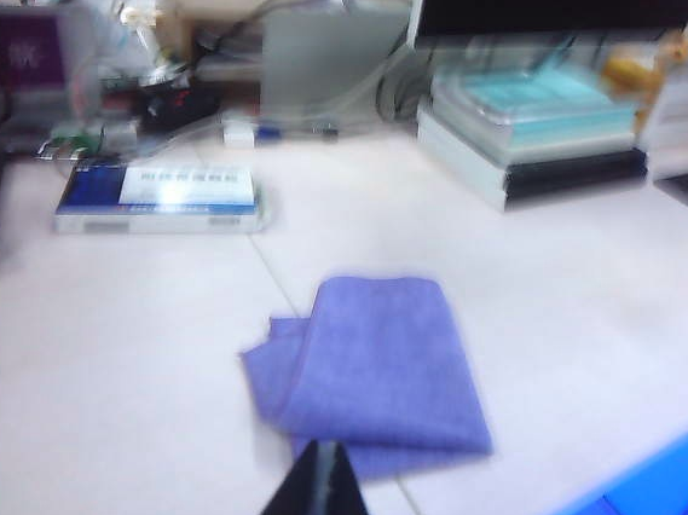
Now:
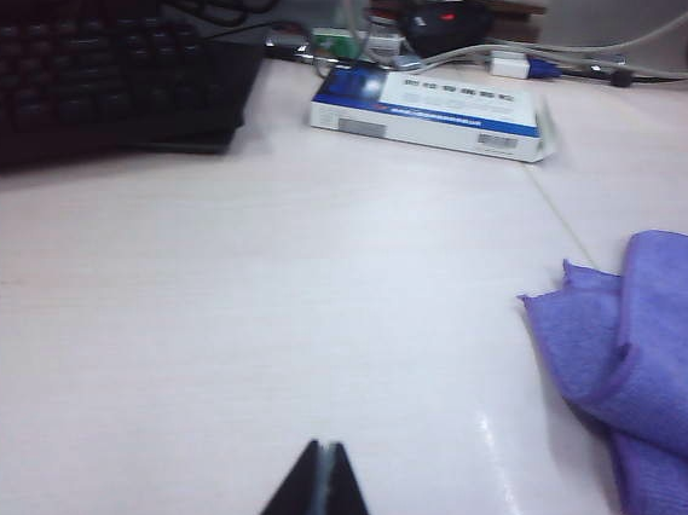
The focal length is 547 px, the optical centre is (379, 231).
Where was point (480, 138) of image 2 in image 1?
[210, 221]
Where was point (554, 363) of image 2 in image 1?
[257, 397]
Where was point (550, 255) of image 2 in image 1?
[263, 310]
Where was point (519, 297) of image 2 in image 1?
[236, 354]
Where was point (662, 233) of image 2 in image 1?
[340, 278]
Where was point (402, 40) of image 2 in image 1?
[139, 127]
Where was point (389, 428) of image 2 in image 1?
[141, 477]
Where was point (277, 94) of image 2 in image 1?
[24, 201]
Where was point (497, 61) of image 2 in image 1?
[227, 136]
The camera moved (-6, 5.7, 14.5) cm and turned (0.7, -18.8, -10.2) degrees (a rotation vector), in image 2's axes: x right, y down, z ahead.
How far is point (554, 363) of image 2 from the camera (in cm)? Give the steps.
Match in image 1: (257, 397)
Lens distortion: small
Without the rotation = (257, 397) rotated by (-0.7, 18.8, 10.2) degrees = (410, 392)
Parallax in x = 410 - 554 = -144 px
Pixels from centre = 410 - 379 = 31 px
Depth = (focal length · move right - pixels from centre · move ahead) / parallax = (547 · (-6) - 31 · 14.5) / (-144) = (-3282 - 449.5) / (-144) = -3731.5 / (-144) = 25.9 cm
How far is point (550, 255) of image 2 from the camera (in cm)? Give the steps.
Match in image 1: (263, 310)
Lens distortion: small
Without the rotation = (263, 310) rotated by (-0.7, 18.8, 10.2) degrees = (431, 310)
Parallax in x = 431 - 550 = -119 px
Pixels from centre = 431 - 379 = 52 px
Depth = (focal length · move right - pixels from centre · move ahead) / parallax = (547 · (-6) - 52 · 14.5) / (-119) = (-3282 - 754) / (-119) = -4036 / (-119) = 33.9 cm
